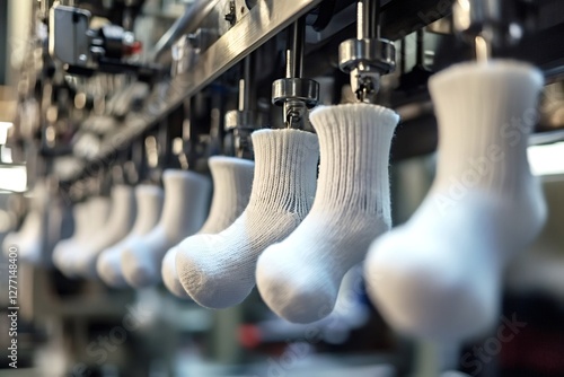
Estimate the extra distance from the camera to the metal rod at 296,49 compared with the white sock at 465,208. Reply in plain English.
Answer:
The depth offset of the metal rod at 296,49 relative to the white sock at 465,208 is 33.5 cm.
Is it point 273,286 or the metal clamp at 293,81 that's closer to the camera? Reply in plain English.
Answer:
Of point 273,286 and the metal clamp at 293,81, the camera is closer to point 273,286.
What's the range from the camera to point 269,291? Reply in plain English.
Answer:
Measured from the camera, point 269,291 is 94.5 cm away.
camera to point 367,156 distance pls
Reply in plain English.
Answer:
The camera is separated from point 367,156 by 96.8 cm.
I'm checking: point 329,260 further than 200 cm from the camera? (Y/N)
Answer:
N
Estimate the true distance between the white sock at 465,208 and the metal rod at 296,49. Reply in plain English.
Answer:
Measured in 3D, the distance from the white sock at 465,208 to the metal rod at 296,49 is 39.2 cm.
